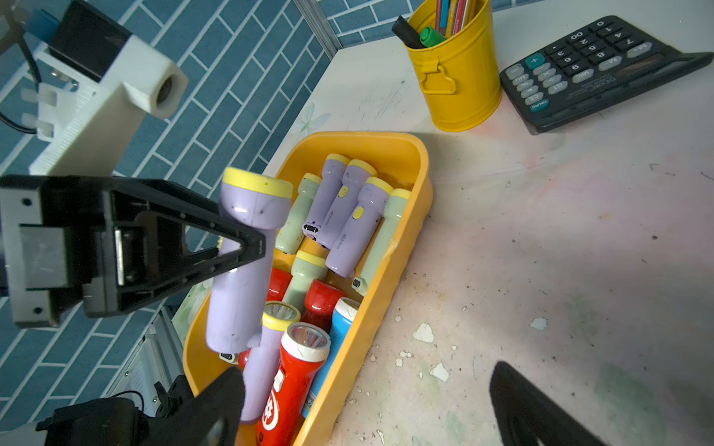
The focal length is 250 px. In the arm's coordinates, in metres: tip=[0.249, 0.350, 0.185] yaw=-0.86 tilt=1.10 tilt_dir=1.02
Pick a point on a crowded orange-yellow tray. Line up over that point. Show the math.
Crowded orange-yellow tray: pixel (423, 184)
Going straight down, the gripper lands at: (462, 389)
Gap right in the picture ≈ 0.009 m, ignoring height (the point only appears left of the landing spot because of the viewpoint)
Gap up in the picture ≈ 0.161 m
Picture right, in the arm's axes = (cos(yaw), sin(yaw)) = (cos(-0.86), sin(-0.86)) = (0.652, -0.758)
Picture up, in the arm's axes = (-sin(yaw), cos(yaw)) = (0.758, 0.652)
Move = gap right × picture right + gap up × picture up = 0.009 × (0.652, -0.758) + 0.161 × (0.758, 0.652) = (0.128, 0.098) m
New position = tip + move = (0.249, 0.350) + (0.128, 0.098) = (0.377, 0.448) m
Distance to move = √(0.128² + 0.098²) = 0.161 m
Already lined up (within 0.02 m)? 0.161 ≥ 0.02, so no
